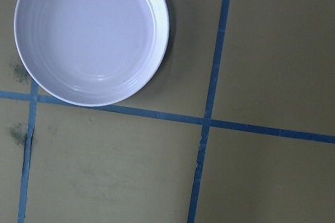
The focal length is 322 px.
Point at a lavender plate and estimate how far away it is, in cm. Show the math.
Position in the image: (91, 32)
Opposite edges: (14, 36), (169, 36)
Size in pixels = 169 − 14 = 155 px
Actual size ≈ 20.0 cm
Distance from the camera = focal length × actual size / size in pixels = 322 × 20.0 / 155 = 41.5 cm
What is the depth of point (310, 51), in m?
0.419
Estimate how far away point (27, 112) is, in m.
0.451
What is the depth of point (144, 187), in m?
0.450
